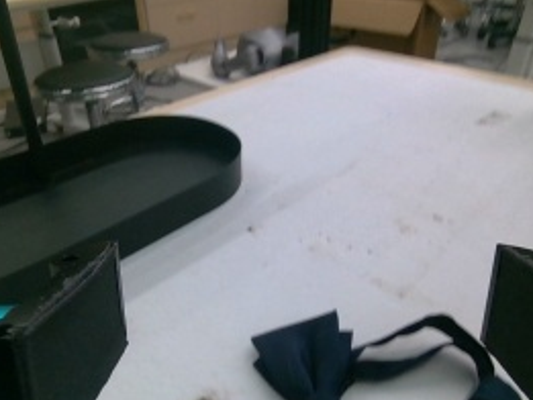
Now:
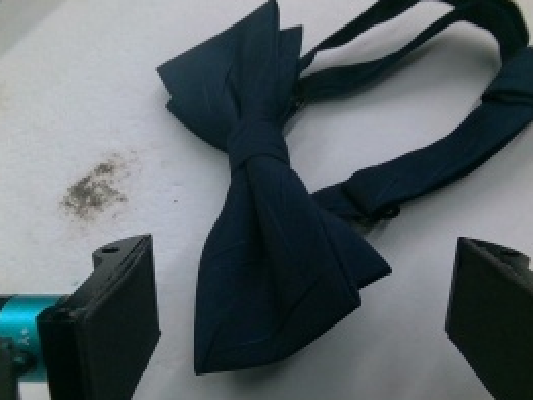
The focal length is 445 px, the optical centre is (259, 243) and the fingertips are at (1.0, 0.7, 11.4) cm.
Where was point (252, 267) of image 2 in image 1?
out of view
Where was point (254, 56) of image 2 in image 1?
[324, 346]
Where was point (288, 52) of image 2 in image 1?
[345, 346]
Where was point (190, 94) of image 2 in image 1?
[277, 362]
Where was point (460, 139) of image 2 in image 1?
out of view
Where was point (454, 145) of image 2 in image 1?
out of view
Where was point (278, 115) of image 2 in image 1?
[339, 390]
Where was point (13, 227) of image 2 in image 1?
out of view
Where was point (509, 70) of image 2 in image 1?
[484, 387]
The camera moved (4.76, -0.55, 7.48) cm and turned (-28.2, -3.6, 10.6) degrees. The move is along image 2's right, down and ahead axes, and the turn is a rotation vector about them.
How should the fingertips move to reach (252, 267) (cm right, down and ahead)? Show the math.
Match in image 1: out of view, so can't triangulate
Depth ~ 10.0 cm
Right of the camera = (x - centre x) * depth / focal length = (252 - 259) * 10.0 / 445 = -0.2 cm
Down from the camera = (y - centre y) * depth / focal length = (267 - 243) * 10.0 / 445 = 0.5 cm
From the fingertips = (right, down, depth) - fingertips = (-0.2, 0.5, 10.0) - (1.0, 0.7, 11.4) = (-1.2, -0.2, -1.4) cm
Between the fingers? yes
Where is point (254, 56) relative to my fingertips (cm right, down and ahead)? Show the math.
Match in image 1: (324, 346)
Lens distortion: small
Corrected for the turn = (324, 346) rotated by (28.2, 3.6, -10.6) degrees = (352, 106)
Parallax in x = 352 - 254 = 98 px
Pixels from centre = 352 - 259 = 93 px
Depth = (focal length * move right - pixels from centre * move ahead) / parallax = (445 * 4.76 - 93 * 7.48) / 98 = (2118.2 - 695.64) / 98 = 1422.56 / 98 = 14.5 cm
Right of the camera = (x - centre x) * depth / focal length = (254 - 259) * 14.5 / 445 = -0.2 cm
Down from the camera = (y - centre y) * depth / focal length = (56 - 243) * 14.5 / 445 = -6.1 cm
From the fingertips = (right, down, depth) - fingertips = (-0.2, -6.1, 14.5) - (1.0, 0.7, 11.4) = (-1.2, -6.8, 3.1) cm
Between the fingers? no
